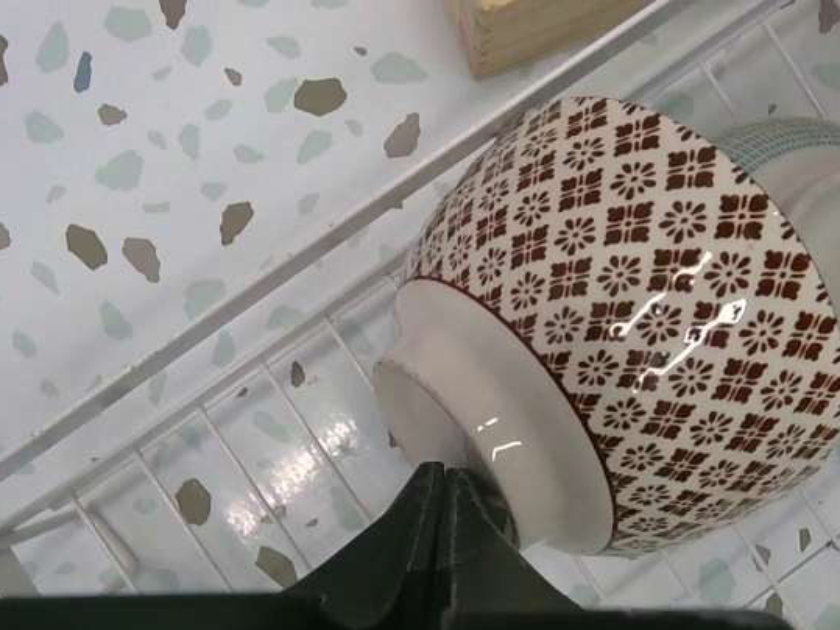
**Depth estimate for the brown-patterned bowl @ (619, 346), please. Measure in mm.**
Approx. 105 mm

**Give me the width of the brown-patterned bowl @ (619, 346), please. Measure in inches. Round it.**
Approx. 4 in

